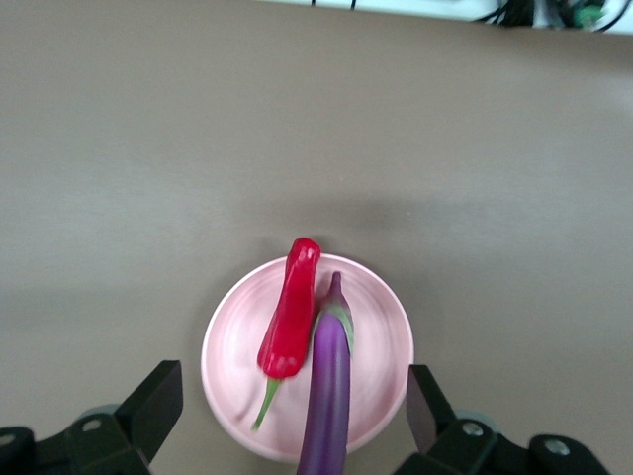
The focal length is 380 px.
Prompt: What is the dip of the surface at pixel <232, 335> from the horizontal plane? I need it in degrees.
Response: 15

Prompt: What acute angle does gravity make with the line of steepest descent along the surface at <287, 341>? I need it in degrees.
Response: 81

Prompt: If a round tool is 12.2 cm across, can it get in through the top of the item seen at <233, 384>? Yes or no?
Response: yes

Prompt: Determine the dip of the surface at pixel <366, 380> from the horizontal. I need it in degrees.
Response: 8

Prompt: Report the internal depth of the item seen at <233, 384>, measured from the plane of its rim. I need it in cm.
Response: 1.9

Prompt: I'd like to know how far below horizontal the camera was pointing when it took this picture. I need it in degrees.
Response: 82

